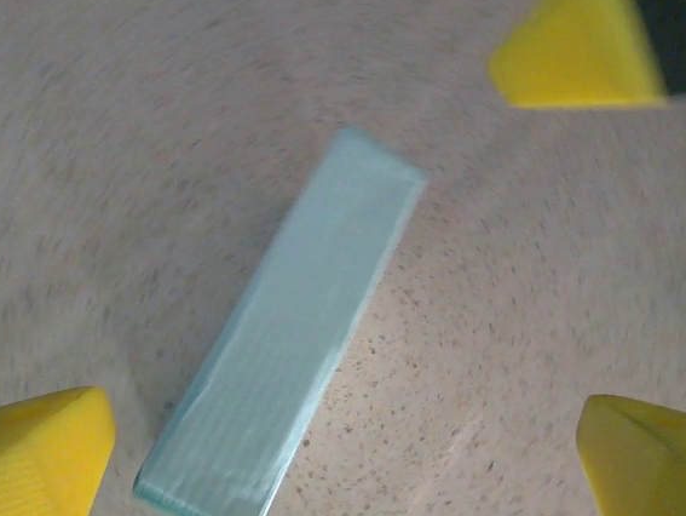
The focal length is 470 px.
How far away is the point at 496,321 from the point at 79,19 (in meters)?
0.325

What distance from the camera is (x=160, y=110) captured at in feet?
0.930

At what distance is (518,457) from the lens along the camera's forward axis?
284 millimetres

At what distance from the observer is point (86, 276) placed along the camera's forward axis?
24.7 cm

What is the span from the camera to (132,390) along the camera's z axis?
238 mm

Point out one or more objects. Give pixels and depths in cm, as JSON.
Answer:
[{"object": "box", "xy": [283, 343], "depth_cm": 16.3}]

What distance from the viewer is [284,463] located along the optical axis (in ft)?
0.507

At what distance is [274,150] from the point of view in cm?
29.7

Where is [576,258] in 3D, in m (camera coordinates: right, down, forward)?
(0.167, 0.000, 0.337)

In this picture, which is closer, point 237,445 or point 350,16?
point 237,445

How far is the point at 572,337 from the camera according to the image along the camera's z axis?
31.7 cm

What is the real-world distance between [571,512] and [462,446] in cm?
7.8

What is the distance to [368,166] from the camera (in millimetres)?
191

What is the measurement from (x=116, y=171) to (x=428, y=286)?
0.653ft

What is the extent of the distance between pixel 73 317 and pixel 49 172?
0.083m

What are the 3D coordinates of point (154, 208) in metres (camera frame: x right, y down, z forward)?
(-0.108, -0.028, 0.266)

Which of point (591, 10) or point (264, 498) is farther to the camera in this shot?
point (264, 498)

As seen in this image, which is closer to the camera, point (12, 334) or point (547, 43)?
point (547, 43)
